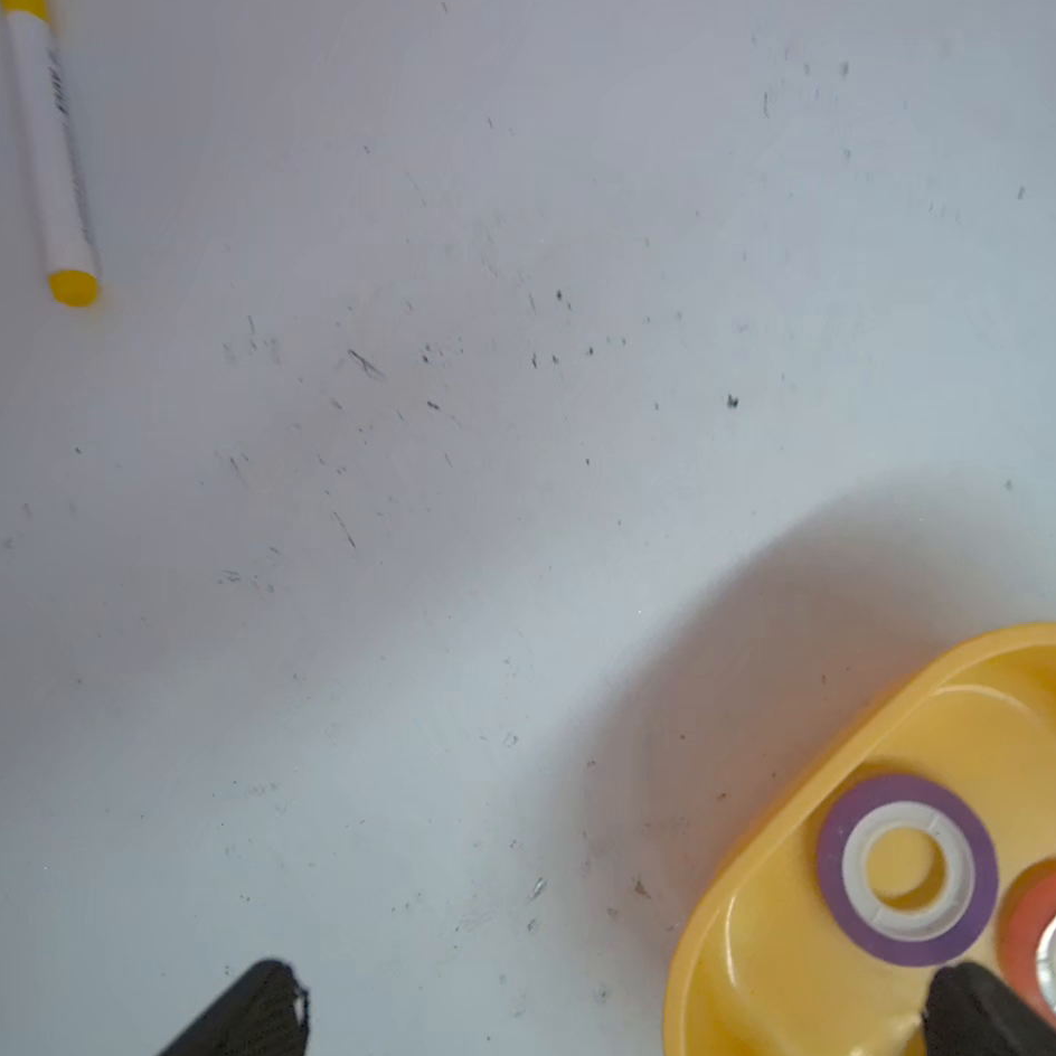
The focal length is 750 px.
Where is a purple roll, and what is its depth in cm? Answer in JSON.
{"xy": [923, 935], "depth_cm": 23.5}
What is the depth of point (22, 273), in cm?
28.7
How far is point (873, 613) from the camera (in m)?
0.250
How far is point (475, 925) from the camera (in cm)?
25.6
